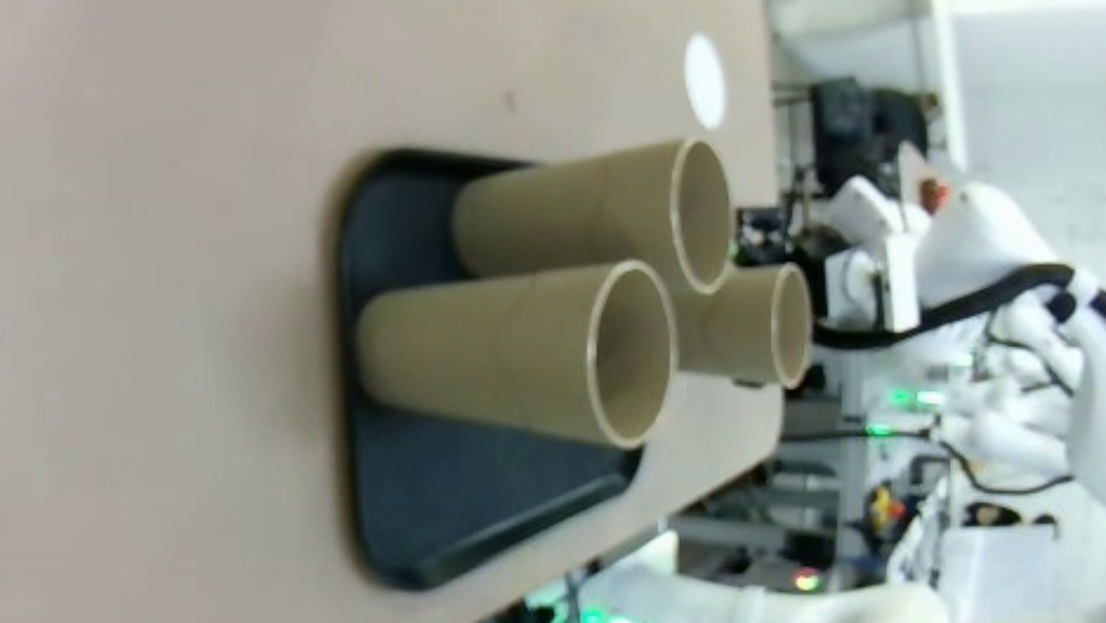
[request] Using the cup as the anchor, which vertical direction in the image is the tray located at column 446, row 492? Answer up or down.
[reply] Down
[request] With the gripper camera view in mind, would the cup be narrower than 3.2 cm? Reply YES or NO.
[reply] NO
